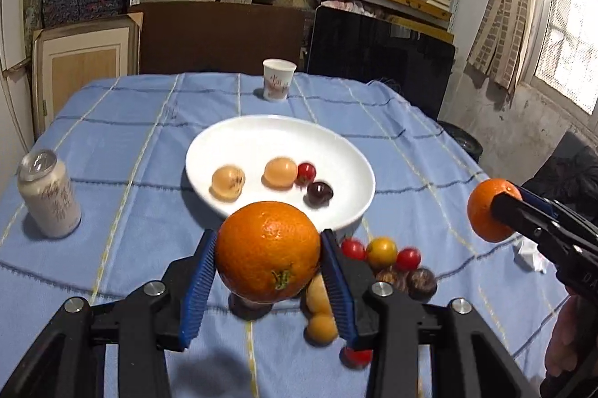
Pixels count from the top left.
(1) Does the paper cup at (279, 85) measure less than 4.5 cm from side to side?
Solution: No.
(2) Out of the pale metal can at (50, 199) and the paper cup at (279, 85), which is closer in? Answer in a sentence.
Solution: Between the pale metal can at (50, 199) and the paper cup at (279, 85), the one more in the foreground is the pale metal can.
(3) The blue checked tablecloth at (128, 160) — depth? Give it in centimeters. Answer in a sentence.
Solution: The camera is separated from the blue checked tablecloth at (128, 160) by 38.1 cm.
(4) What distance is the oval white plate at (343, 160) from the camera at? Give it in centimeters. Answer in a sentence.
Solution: Looking through the camera, the oval white plate at (343, 160) is about 42.0 cm away.
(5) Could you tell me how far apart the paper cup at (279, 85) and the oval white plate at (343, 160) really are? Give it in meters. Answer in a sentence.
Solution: A straight line from the paper cup at (279, 85) to the oval white plate at (343, 160) would be 0.249 m long.
